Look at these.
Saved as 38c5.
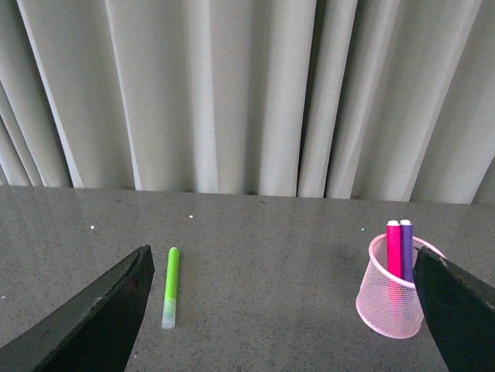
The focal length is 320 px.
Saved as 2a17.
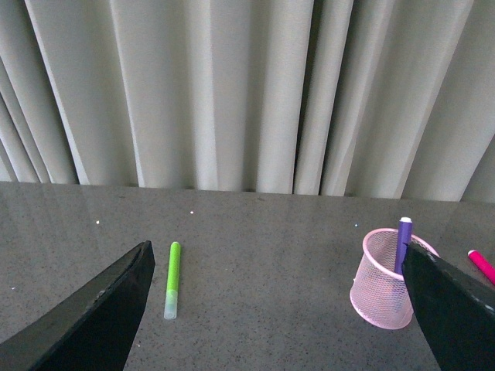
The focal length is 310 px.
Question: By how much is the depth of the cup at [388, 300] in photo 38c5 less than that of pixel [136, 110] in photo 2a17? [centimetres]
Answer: 19.4

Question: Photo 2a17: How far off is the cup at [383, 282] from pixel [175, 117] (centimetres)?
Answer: 46.8

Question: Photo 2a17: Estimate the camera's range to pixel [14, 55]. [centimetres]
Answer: 50.4

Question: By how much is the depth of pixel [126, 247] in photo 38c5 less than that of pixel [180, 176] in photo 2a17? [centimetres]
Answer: 18.2

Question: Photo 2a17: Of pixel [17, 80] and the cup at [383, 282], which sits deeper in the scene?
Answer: pixel [17, 80]

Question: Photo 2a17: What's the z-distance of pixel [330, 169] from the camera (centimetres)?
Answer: 64.1

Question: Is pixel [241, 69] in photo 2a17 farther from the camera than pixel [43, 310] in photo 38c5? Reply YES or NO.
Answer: YES.

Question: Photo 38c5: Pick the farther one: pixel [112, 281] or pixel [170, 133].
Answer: pixel [170, 133]

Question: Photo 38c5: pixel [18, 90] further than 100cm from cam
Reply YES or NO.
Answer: NO.

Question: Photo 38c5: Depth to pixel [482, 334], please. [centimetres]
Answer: 7.2

